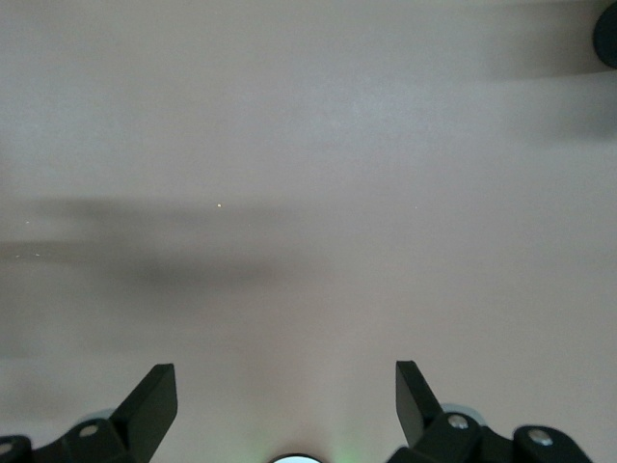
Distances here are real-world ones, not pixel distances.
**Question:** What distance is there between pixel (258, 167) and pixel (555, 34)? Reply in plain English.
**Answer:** Close to 478 millimetres.

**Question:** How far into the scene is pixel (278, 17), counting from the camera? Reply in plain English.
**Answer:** About 535 millimetres.

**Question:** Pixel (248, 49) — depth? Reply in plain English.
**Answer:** The camera is 544 millimetres from pixel (248, 49).

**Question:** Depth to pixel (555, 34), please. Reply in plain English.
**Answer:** 539 millimetres.

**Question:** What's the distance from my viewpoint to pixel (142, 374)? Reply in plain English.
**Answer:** Somewhere near 652 millimetres.

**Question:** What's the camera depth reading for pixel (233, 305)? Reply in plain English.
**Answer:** It's about 625 millimetres away.

